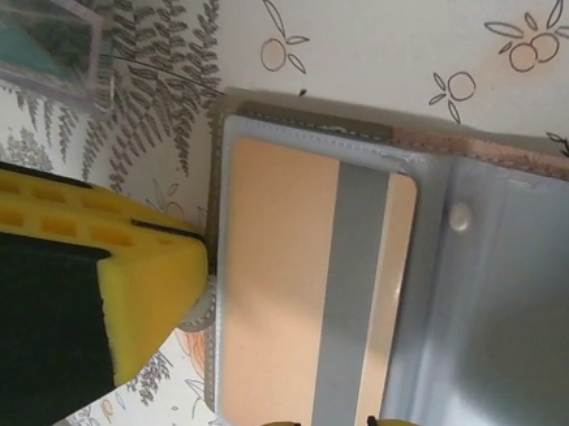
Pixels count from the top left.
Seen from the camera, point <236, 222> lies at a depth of 14 cm.
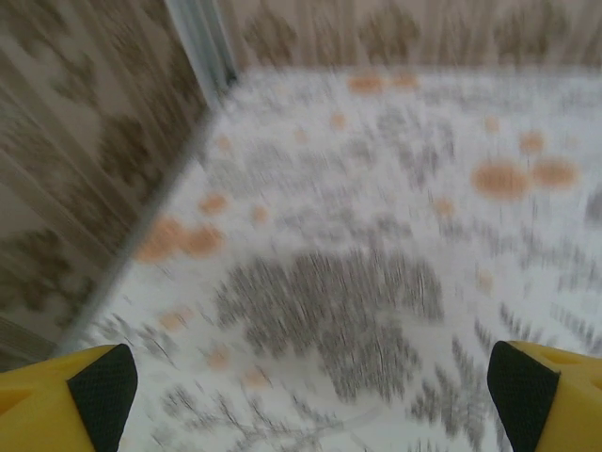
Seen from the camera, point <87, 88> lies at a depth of 31 cm.
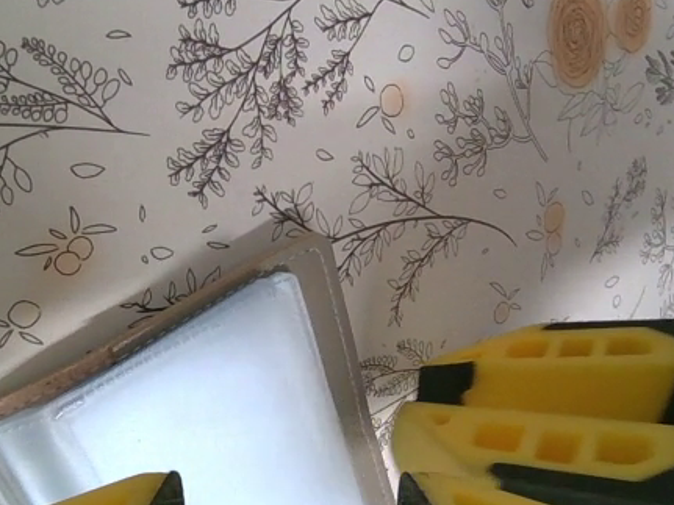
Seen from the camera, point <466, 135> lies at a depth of 19 cm.
